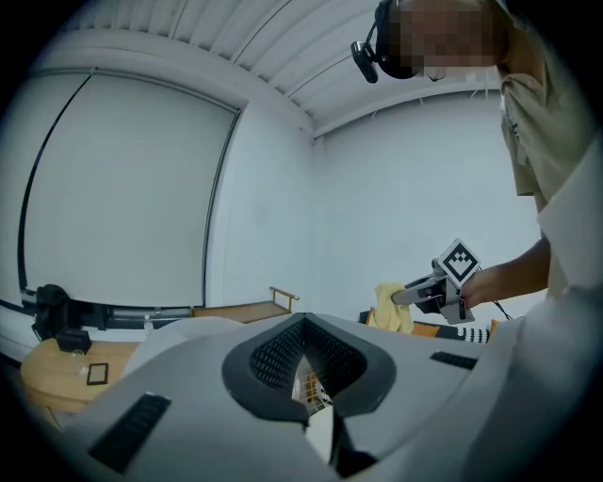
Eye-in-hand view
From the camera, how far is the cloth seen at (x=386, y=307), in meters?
0.290m.
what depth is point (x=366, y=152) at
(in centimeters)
128.9cm.
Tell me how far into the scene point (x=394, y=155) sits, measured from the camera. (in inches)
43.2in.
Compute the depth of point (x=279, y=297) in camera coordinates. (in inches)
50.0in.
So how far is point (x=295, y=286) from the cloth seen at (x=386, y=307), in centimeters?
127.0cm.
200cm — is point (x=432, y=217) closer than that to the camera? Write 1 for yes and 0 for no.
1
